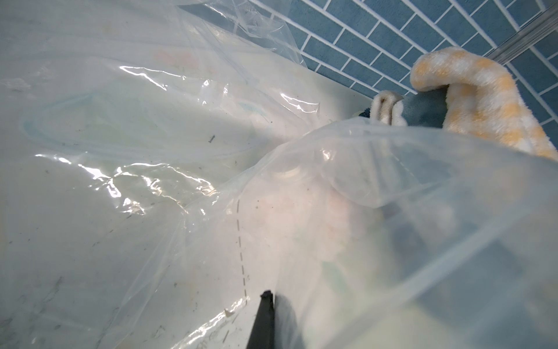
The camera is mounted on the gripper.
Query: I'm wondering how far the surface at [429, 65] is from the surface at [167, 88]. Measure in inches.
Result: about 13.1 inches
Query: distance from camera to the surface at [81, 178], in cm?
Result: about 17.7 centimeters
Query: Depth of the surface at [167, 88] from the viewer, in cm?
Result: about 25.2 centimeters
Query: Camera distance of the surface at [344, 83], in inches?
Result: about 20.3 inches
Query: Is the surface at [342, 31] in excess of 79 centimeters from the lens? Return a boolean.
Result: false
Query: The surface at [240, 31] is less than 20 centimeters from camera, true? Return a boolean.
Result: false
